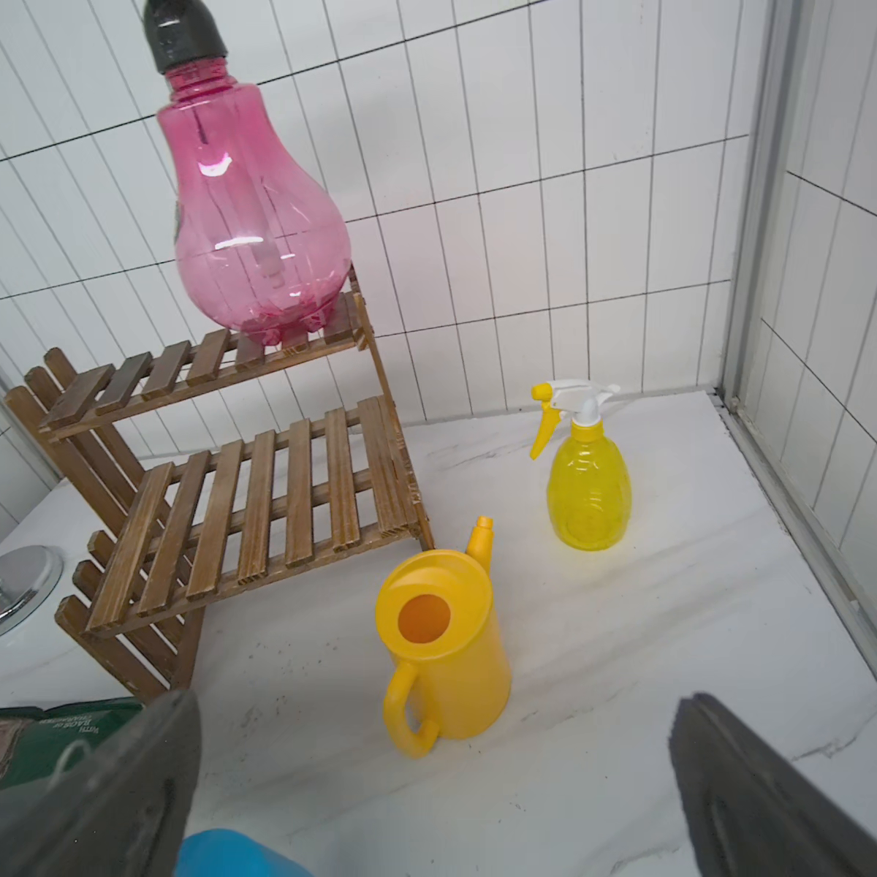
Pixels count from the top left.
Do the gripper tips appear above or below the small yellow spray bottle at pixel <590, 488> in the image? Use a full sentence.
The gripper tips appear below the small yellow spray bottle at pixel <590, 488> in the image.
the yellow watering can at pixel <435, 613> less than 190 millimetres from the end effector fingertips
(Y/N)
N
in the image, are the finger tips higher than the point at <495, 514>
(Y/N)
N.
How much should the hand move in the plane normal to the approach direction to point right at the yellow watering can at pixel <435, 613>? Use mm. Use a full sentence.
Aligning the claw with the yellow watering can at pixel <435, 613> in the tool frame takes 4 millimetres left and 203 millimetres down.
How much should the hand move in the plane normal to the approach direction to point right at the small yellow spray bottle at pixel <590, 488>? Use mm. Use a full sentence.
In the end effector's frame, pointing the fingers straight at the small yellow spray bottle at pixel <590, 488> calls for a shift of 150 millimetres right and 171 millimetres down.
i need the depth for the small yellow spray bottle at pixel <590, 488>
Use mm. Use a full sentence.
The small yellow spray bottle at pixel <590, 488> has a depth from the camera of 489 millimetres.
